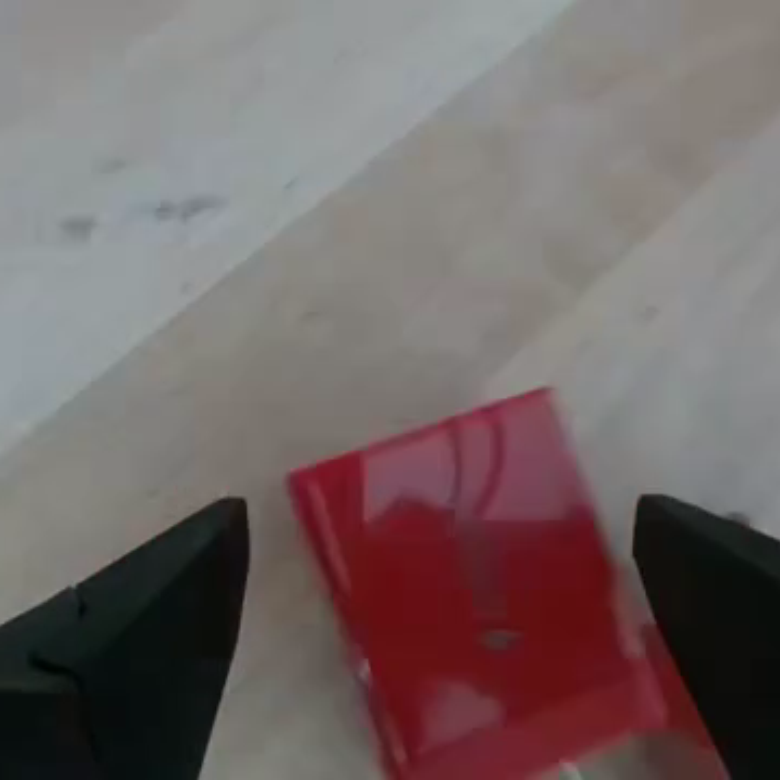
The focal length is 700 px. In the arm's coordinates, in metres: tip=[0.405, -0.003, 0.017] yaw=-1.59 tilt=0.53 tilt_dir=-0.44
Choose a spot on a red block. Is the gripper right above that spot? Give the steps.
Red block: at (488, 575)
Going straight down, the gripper lands at: (438, 519)
Error right in the picture ~ 0.006 m
Error up in the picture ~ -0.008 m
Picture right, in the arm's axes = (cos(yaw), sin(yaw)) = (cos(-1.59), sin(-1.59)) = (-0.019, -1.000)
Picture up, in the arm's axes = (-sin(yaw), cos(yaw)) = (1.000, -0.019)
Move = error right * picture right + error up * picture up = 0.006 * (-0.019, -1.000) + (-0.008) * (1.000, -0.019) = (-0.008, -0.006) m
New position = tip + move = (0.405, -0.003) + (-0.008, -0.006) = (0.397, -0.009) m
Length of the move = sqrt((-0.008)**2 + (-0.006)**2) = 0.010 m
Lined up (within 0.02 m)? 0.010 < 0.02, so yes
